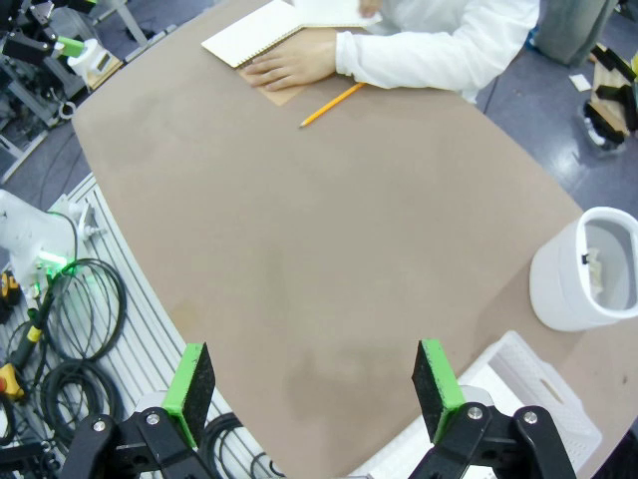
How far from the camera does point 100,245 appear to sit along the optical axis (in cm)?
72.1

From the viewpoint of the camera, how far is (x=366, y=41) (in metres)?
0.526

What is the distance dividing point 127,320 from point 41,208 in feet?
5.499

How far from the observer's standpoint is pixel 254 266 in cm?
50.6

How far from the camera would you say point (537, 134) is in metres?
1.516

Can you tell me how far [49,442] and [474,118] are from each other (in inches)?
42.38

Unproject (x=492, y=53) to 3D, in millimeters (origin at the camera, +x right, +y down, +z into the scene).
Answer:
(288, -322, 492)

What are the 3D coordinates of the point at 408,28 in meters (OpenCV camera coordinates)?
(0.172, -0.422, 0.596)

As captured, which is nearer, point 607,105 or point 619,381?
point 619,381

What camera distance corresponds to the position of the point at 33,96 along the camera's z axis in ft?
5.741

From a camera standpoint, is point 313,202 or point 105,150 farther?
point 105,150

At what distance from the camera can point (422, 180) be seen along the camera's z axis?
520 mm

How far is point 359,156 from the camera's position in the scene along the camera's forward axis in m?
0.542

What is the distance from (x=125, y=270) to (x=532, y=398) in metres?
0.772

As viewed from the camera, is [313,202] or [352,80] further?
[352,80]

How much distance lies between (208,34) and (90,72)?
1355mm

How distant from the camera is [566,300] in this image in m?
0.357

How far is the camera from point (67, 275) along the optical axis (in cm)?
67.8

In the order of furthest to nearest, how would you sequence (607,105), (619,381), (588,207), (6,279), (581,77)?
(581,77), (607,105), (588,207), (6,279), (619,381)

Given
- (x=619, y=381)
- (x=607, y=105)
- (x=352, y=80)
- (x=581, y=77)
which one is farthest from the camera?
(x=581, y=77)

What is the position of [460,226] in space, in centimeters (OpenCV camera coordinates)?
(20.2, -3.1, 49.2)

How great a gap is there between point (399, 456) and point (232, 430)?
301 millimetres

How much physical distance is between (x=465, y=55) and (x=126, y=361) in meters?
0.837
